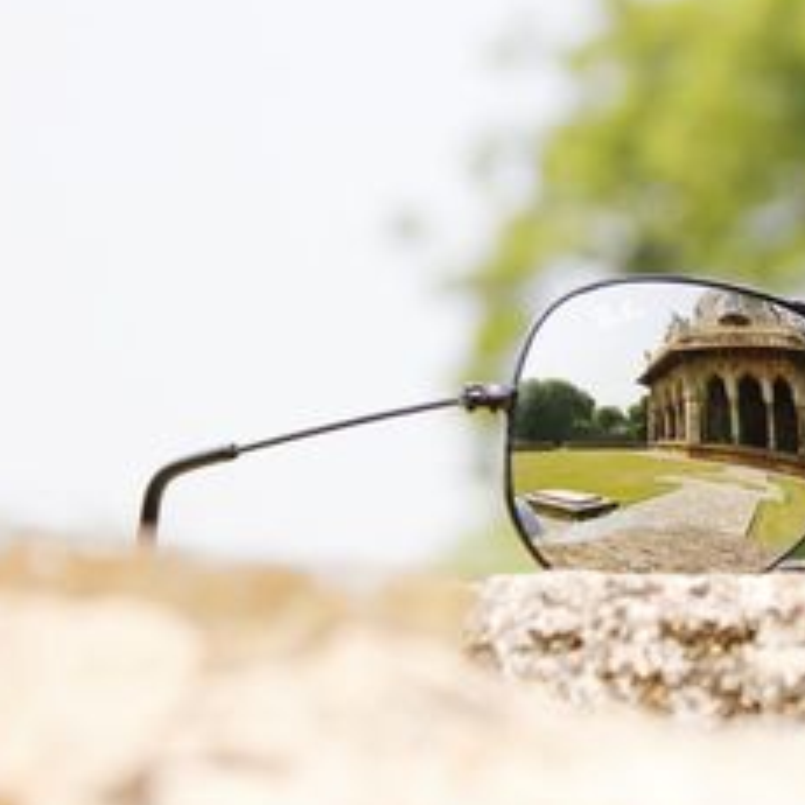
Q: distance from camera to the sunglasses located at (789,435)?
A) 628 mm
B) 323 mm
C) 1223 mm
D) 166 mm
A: A
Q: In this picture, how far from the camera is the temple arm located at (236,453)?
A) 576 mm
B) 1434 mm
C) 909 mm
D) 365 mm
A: A
